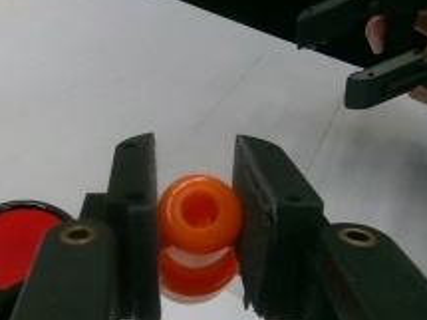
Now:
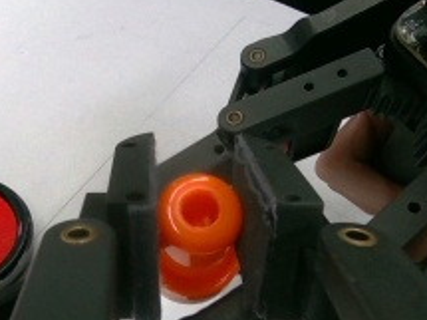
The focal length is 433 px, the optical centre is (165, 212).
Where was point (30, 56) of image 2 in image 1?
[76, 99]
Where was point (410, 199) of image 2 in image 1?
moved
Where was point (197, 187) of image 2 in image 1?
moved
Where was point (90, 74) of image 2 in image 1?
[127, 113]
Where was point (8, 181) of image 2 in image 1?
[67, 208]
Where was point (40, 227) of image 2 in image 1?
hidden
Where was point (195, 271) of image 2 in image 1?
moved
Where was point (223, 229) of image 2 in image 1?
moved
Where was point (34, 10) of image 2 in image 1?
[77, 59]
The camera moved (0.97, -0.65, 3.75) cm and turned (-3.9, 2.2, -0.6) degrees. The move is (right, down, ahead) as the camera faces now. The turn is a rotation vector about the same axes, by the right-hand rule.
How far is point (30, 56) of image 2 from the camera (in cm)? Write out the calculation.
Same point in image 1: (76, 99)
Lens distortion: small
Corrected for the turn = (76, 99) rotated by (3.9, -2.2, 0.6) degrees = (58, 65)
Shift in x = 58 - 30 = 28 px
Pixels from centre = 58 - 165 = -107 px
Depth = (focal length × move right - pixels from centre × move ahead) / shift = (433 × 0.97 - (-107) × 3.75) / 28 = (420.01 - (-401.25)) / 28 = 821.26 / 28 = 29.3 cm
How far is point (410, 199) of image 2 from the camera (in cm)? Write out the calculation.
Same point in image 1: it moved, so can't triangulate
Depth ≈ 11.4 cm
